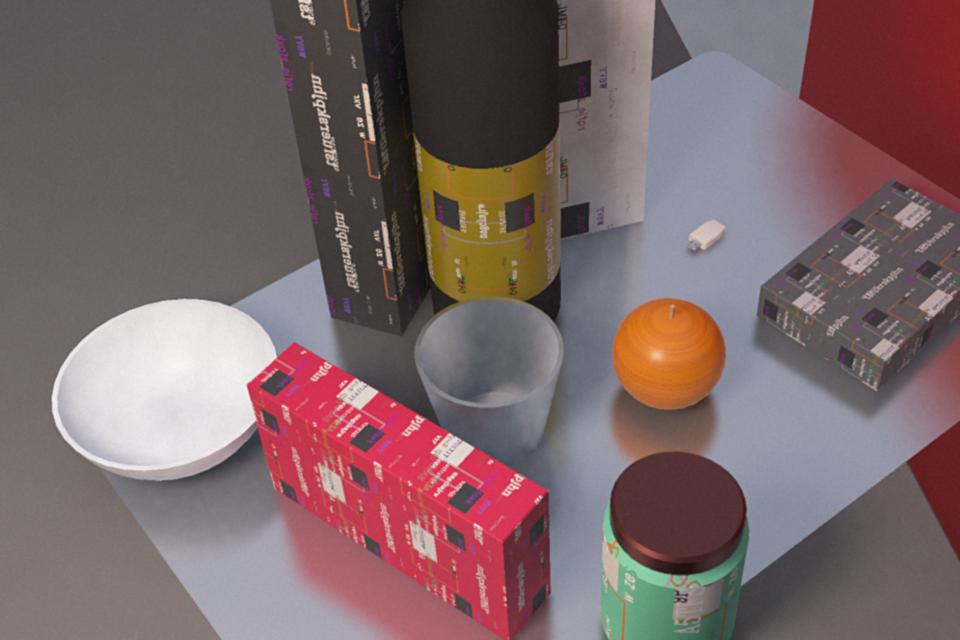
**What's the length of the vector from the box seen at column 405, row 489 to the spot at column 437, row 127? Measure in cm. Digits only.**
20.9

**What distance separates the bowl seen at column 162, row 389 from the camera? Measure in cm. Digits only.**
86.5

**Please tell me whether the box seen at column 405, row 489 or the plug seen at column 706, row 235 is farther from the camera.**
plug

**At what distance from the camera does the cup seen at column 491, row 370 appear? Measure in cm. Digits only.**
84.0

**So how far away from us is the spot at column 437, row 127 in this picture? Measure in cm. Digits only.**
75.9

